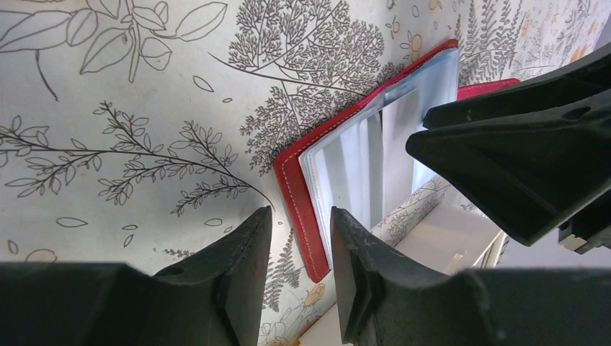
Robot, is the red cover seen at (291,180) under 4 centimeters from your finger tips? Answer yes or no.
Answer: Yes
